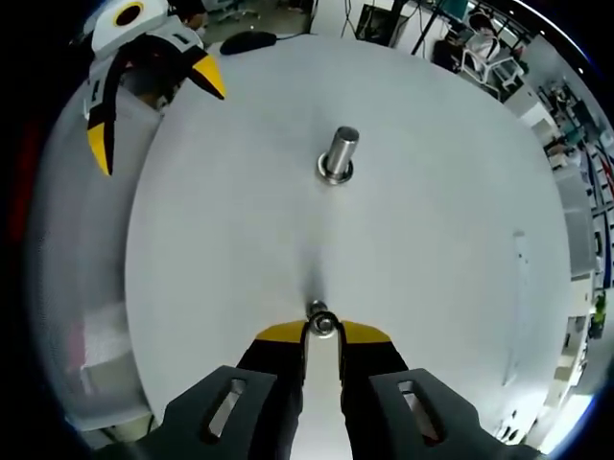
1. Order the large bolt near x=337, y=152 and the small washer near x=320, y=323 by distance to the camera: which is closest?
The small washer sits closer.
2. Kindly provide the distance between the small washer near x=320, y=323 and the large bolt near x=337, y=152. [millimeters]
That's roughly 132 millimeters.
3. Quick check: how far is pixel x=326, y=120 from pixel x=179, y=199? [millimeters]
Around 197 millimeters, point to point.
4. For this image, determine the depth of pixel x=179, y=199. [millimeters]
Estimated at 188 millimeters.
